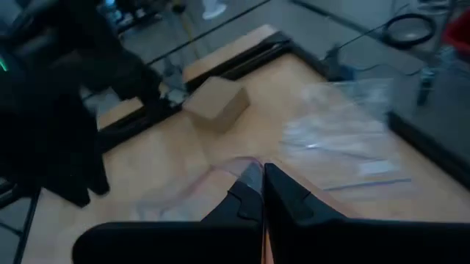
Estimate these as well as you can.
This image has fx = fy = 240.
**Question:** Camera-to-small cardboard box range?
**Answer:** 0.493m.

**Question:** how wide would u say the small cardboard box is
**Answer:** 0.132m.

